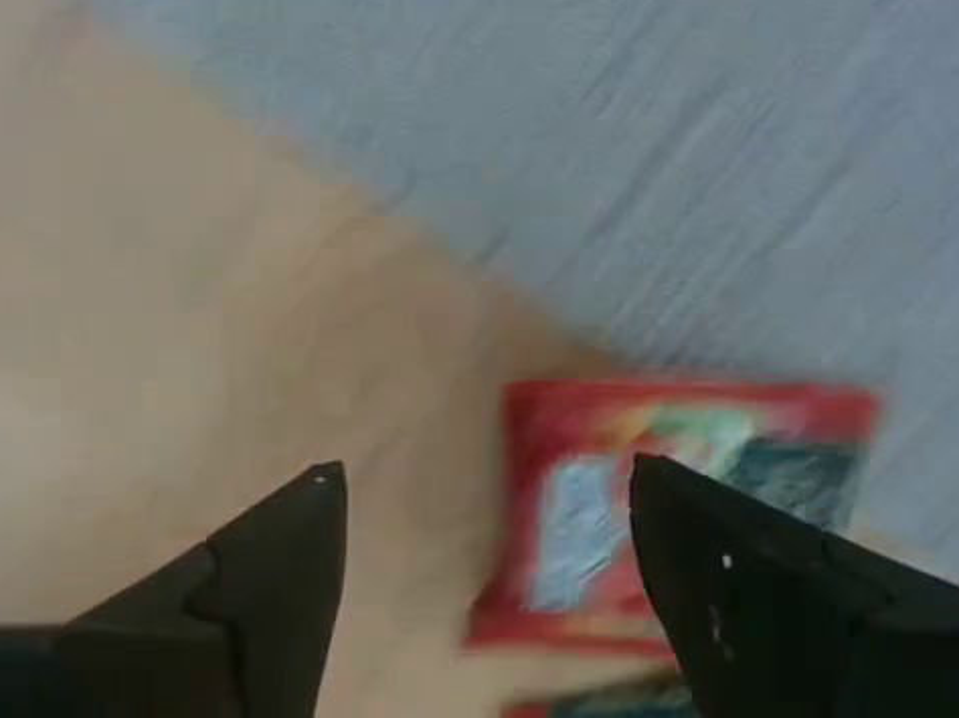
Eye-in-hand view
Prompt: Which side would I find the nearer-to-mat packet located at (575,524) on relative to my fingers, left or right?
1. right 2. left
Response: 1. right

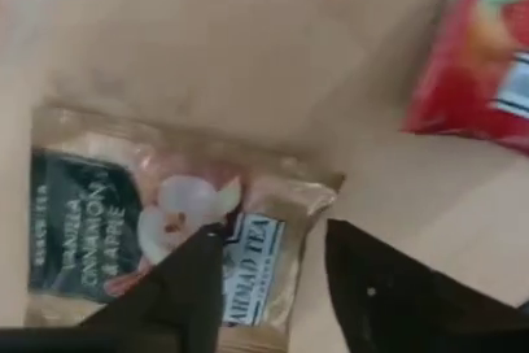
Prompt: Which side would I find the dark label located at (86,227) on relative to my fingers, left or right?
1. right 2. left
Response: 2. left

